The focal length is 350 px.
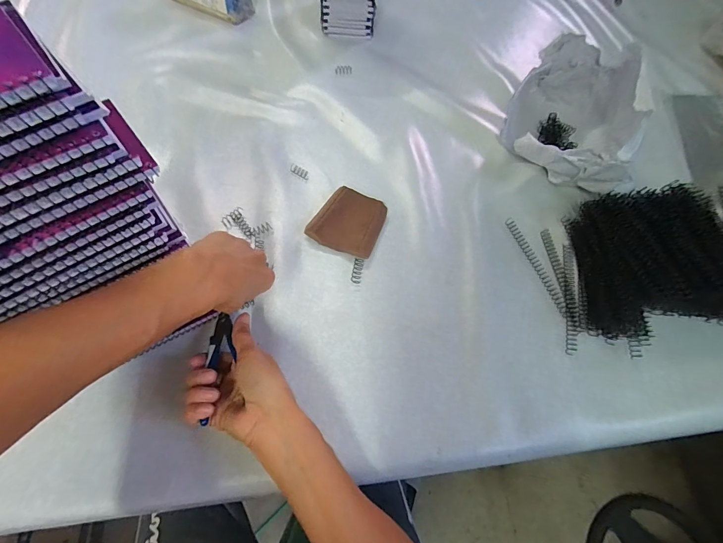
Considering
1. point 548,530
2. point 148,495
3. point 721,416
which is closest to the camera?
point 148,495

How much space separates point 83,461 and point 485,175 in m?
0.59

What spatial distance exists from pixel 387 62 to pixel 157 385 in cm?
64.4

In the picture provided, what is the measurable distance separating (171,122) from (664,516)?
1.84 m

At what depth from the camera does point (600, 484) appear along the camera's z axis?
110.0cm

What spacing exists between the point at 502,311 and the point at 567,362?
0.09 metres

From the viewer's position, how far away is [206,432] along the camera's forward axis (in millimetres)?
350

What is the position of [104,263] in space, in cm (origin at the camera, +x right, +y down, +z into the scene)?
(-18.4, -0.5, 24.8)

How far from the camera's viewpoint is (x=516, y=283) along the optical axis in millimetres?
447

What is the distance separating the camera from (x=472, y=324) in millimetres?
419

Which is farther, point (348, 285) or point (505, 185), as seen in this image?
point (505, 185)

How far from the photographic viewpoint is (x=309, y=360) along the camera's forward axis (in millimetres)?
388

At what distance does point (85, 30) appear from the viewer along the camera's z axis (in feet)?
2.03

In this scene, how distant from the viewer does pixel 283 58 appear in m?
0.64

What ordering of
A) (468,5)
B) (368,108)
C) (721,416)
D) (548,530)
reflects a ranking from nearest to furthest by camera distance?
(721,416) < (368,108) < (468,5) < (548,530)

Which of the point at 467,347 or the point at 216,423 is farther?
the point at 467,347

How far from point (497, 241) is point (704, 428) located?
1.041ft

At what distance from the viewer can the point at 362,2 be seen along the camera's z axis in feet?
2.07

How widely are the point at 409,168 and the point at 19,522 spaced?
0.57 metres

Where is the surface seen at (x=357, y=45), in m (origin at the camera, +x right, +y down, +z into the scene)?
(-0.007, -0.437, 0.670)

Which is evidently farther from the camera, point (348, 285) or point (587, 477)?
point (587, 477)

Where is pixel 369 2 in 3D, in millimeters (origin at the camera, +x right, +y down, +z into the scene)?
(14, -493, 636)

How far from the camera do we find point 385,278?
0.44m
